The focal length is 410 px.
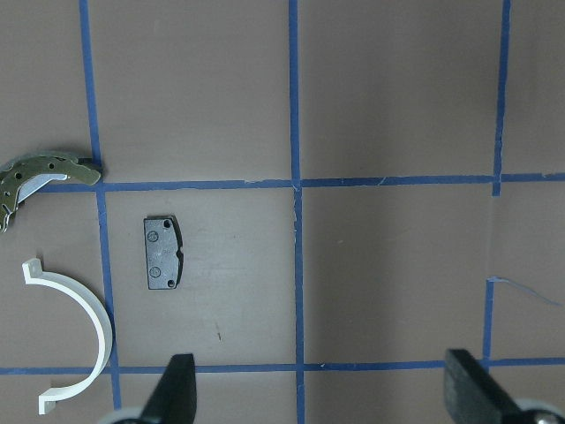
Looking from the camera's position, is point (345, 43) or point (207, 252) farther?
point (207, 252)

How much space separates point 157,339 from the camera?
0.522 m

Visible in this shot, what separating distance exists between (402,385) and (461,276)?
0.163 meters

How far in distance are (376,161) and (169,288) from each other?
29.7cm

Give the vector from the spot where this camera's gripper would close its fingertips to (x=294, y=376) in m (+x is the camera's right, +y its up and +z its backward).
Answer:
(-0.001, -0.156, -0.369)

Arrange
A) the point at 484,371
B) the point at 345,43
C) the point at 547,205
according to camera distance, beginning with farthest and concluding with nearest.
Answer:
the point at 547,205 > the point at 345,43 > the point at 484,371

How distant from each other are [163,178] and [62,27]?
204 millimetres

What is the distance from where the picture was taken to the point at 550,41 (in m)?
0.468

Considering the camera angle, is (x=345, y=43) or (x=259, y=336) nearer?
(x=345, y=43)

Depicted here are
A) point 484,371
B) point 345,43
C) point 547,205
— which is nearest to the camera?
point 484,371

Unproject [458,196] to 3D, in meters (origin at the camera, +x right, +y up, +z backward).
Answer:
(0.209, 0.018, -0.495)

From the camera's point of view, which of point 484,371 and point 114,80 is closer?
point 484,371

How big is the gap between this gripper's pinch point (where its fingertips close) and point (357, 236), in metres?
0.351

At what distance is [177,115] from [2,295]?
0.319 meters

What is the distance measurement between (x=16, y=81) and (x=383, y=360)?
0.561 metres

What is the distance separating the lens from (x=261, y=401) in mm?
535

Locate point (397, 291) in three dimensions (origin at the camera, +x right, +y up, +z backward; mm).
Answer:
(140, -100, -513)

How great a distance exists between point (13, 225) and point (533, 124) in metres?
0.639

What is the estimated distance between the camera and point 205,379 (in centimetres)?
53.1

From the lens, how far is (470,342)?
52.4 centimetres

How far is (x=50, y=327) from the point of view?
1.701 feet

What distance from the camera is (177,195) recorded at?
1.620 feet

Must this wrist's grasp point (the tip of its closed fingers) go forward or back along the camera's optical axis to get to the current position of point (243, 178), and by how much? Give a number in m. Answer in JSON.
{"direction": "forward", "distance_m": 0.331}

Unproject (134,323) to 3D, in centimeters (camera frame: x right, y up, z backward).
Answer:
(-19.3, -14.3, -51.8)

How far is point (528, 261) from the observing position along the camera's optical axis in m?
0.508

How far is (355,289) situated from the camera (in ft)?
1.682

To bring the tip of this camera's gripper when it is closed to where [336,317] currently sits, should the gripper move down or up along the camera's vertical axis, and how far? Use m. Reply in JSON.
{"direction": "down", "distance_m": 0.076}
